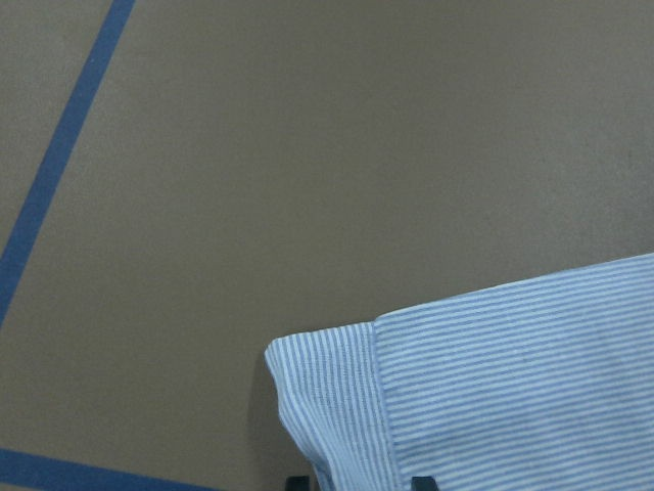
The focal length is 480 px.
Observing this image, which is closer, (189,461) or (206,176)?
(189,461)

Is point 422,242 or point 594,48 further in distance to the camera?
point 594,48

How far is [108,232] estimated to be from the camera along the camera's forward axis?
184 mm

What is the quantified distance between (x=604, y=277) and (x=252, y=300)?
139 millimetres

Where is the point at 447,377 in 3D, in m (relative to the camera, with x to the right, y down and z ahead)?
(0.043, 0.046, 0.169)

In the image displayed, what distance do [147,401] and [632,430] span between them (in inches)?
6.73

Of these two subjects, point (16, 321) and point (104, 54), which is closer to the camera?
point (16, 321)

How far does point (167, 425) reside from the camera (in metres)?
0.163

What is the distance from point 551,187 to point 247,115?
0.134 meters

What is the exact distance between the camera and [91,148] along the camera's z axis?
19.6 centimetres

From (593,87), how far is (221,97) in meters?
0.172

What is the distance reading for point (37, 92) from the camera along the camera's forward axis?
203 mm

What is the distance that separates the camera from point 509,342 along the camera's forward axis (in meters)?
0.177

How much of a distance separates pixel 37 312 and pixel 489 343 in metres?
0.166

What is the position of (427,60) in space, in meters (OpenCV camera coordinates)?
(0.047, -0.087, 0.221)

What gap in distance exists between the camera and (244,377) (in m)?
0.170

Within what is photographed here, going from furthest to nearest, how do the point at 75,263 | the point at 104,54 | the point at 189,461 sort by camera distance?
the point at 104,54 → the point at 75,263 → the point at 189,461

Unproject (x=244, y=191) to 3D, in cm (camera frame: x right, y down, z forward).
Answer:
(-3.4, -2.3, 19.4)

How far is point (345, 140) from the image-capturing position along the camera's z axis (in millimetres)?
204

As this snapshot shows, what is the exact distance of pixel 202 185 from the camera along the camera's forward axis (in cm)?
19.3

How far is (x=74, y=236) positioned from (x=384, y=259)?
0.120m

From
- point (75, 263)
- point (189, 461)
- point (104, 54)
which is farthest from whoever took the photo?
point (104, 54)

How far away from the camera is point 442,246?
191mm
